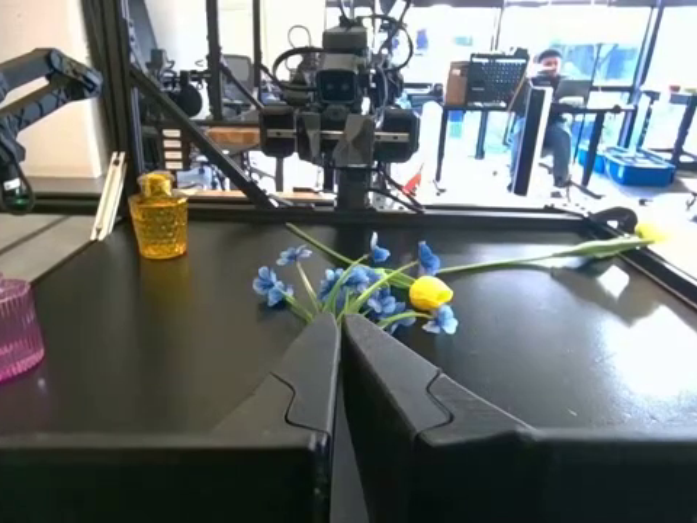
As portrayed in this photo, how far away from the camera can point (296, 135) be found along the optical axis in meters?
0.56

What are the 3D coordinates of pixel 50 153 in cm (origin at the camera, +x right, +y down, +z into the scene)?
(-279.0, -101.4, 415.1)

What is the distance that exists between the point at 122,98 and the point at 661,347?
0.74 m

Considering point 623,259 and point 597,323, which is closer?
point 597,323

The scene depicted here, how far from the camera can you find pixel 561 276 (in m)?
0.60

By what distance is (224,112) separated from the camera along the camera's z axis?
6.138 ft

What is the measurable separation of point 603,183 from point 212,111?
3.88m

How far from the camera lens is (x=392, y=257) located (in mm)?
630

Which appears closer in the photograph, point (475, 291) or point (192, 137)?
point (475, 291)

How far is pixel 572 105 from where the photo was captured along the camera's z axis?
13.365ft

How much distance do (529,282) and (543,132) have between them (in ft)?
12.45

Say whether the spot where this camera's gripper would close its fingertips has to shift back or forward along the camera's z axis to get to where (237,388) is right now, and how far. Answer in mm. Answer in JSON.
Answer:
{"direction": "forward", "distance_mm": 263}

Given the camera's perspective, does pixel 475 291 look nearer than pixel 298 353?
No

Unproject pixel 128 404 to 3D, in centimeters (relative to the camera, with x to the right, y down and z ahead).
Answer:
(-16.8, 10.9, 34.7)

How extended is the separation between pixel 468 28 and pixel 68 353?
195.14 inches

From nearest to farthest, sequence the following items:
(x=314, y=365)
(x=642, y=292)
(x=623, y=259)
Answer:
(x=314, y=365)
(x=642, y=292)
(x=623, y=259)

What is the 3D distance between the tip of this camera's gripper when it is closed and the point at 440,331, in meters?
0.37

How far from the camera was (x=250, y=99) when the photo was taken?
1.81 metres

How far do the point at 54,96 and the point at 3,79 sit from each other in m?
0.10

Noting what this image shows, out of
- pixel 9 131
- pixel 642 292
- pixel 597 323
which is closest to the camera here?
pixel 597 323

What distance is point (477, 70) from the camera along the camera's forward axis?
3806mm

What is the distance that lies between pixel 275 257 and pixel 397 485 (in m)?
0.56

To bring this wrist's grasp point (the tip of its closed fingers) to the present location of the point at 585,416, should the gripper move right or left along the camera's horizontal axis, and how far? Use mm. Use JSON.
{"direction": "right", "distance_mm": 175}

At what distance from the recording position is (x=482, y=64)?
3.79 metres

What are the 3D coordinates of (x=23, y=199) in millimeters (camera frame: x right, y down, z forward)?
(-566, -108, 770)

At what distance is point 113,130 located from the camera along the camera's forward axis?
69.5 centimetres

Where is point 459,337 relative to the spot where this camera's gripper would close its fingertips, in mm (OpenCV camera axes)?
(104, 54, 350)
